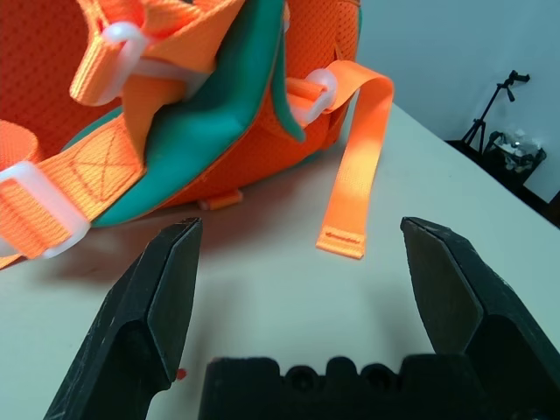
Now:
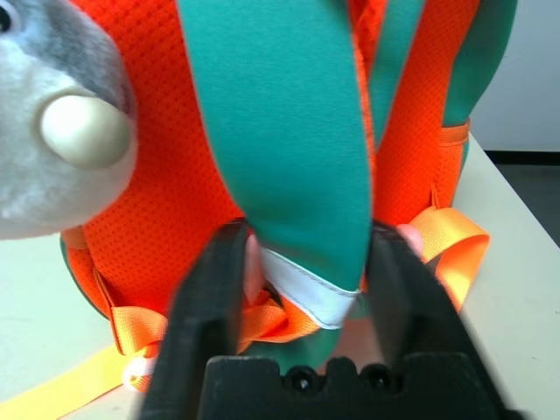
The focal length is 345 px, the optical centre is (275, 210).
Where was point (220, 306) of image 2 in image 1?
on the gripper
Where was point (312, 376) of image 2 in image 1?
on the gripper
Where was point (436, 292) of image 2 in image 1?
on the gripper
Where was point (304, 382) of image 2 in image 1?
on the gripper
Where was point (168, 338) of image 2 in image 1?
on the gripper
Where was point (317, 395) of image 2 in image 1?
on the gripper
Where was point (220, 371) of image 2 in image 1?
on the gripper
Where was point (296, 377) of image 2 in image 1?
on the gripper
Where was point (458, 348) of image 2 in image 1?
on the gripper
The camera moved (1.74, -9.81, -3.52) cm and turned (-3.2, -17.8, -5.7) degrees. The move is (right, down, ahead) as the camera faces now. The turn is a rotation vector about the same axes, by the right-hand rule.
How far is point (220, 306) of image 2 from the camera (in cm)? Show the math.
Match in image 1: it moves with the camera, so can't triangulate
Estimated depth ≈ 8.2 cm
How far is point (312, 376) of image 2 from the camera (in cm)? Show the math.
Match in image 1: it moves with the camera, so can't triangulate
Estimated depth ≈ 6.3 cm
